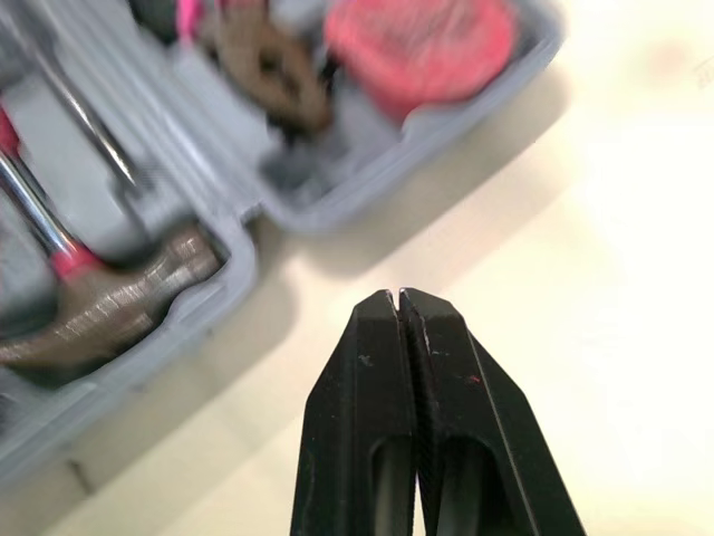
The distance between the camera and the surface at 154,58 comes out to six inches.
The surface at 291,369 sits five inches from the camera.
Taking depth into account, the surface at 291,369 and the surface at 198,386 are one inch apart.
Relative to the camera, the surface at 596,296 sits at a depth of five inches.
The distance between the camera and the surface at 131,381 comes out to five inches.
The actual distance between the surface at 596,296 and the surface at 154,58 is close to seven inches.
